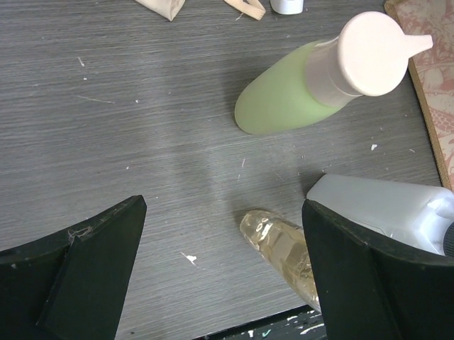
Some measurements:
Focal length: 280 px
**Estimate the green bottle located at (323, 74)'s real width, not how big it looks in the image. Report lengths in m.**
About 0.049 m, judging by the image.

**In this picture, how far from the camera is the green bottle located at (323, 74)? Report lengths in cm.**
Estimated at 17.3 cm.

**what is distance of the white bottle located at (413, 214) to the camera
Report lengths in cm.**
Somewhere near 20.6 cm.

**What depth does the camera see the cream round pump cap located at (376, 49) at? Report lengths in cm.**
15.8 cm, roughly.

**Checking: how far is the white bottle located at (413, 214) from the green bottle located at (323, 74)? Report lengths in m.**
Estimated: 0.126 m.

